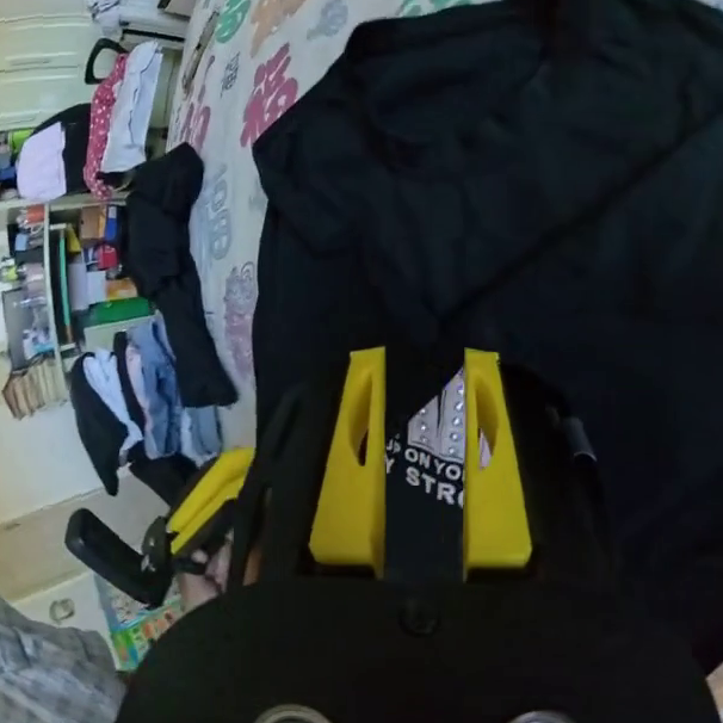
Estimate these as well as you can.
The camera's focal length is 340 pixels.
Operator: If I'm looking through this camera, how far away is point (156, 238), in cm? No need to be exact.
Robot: 49
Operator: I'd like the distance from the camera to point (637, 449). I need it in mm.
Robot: 126
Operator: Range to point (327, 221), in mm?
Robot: 243
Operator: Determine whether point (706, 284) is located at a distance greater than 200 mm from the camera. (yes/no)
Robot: no
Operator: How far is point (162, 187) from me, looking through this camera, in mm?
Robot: 452
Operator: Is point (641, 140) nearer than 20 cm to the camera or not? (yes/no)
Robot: yes
